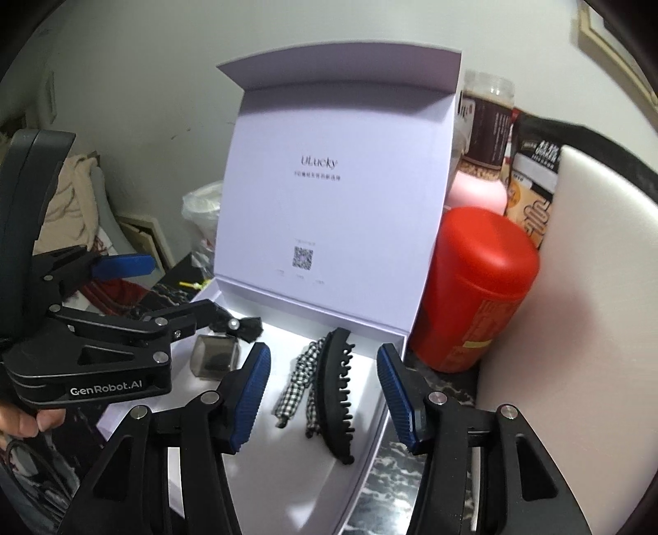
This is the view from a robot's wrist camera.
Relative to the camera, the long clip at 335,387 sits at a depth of 201 millimetres.
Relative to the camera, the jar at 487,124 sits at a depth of 174 millimetres.
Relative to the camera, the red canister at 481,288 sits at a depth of 160 millimetres.
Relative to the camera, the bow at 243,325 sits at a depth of 261 millimetres.
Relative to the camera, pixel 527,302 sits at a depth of 165 millimetres.
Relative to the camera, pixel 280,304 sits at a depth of 257 millimetres.
